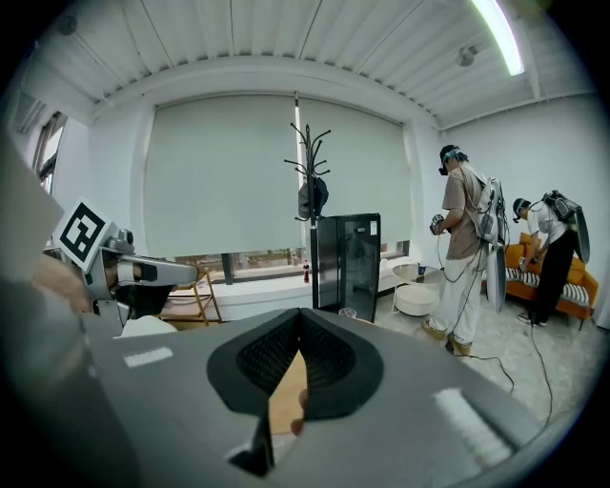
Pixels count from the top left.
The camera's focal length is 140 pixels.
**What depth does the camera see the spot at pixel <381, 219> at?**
1638 mm.

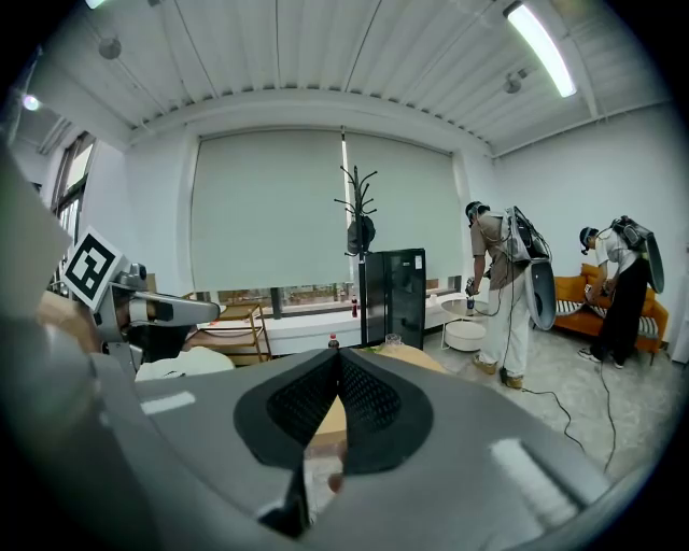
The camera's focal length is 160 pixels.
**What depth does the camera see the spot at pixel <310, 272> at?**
1586 mm.

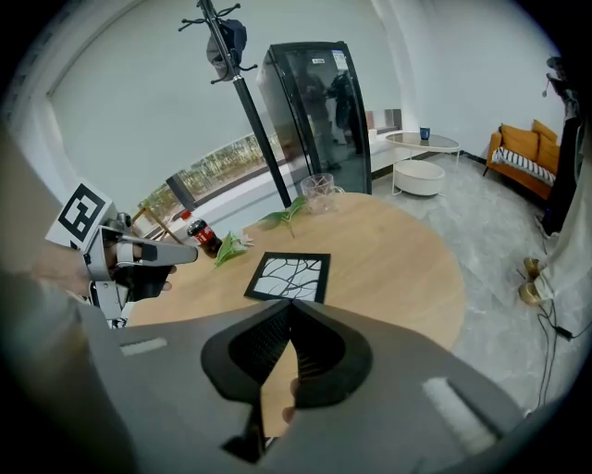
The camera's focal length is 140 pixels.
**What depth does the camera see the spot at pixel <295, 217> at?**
397 mm.

